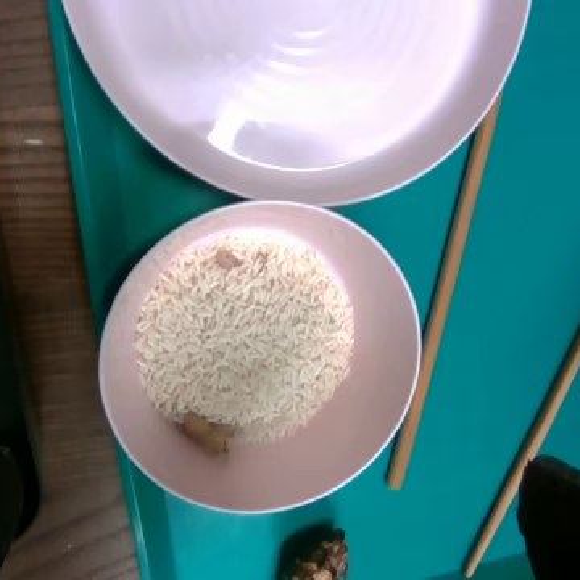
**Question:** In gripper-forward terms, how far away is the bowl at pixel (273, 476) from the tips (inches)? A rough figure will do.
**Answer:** Approx. 4 inches.

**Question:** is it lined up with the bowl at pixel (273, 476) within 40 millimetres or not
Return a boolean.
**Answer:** False

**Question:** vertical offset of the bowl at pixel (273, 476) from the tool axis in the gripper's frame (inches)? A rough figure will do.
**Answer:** Down: 4 inches.

